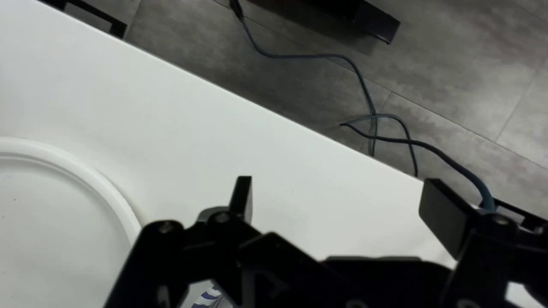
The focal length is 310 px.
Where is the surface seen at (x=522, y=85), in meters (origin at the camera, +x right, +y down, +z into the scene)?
(0.894, -0.253, 1.140)

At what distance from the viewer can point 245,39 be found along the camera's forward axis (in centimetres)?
108.6

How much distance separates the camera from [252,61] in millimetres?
1099

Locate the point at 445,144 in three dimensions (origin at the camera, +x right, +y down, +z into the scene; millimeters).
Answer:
(629, -40, 1173)

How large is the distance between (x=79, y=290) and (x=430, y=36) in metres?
1.215

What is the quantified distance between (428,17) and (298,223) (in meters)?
1.083

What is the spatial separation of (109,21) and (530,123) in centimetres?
138.3

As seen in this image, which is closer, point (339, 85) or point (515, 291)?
point (515, 291)

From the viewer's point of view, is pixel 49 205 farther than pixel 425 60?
No

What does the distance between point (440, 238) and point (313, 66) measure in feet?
3.393

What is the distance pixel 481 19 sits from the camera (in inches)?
43.04

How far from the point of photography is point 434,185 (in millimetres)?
145

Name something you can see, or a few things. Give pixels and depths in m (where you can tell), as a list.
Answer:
- dark cable (299, 57)
- floor (470, 77): 1.131 m

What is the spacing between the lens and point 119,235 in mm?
291

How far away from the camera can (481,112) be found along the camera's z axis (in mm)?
1155

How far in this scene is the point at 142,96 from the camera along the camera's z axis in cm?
27.4

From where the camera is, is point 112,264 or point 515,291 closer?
point 112,264

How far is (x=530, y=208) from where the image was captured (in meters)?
1.230
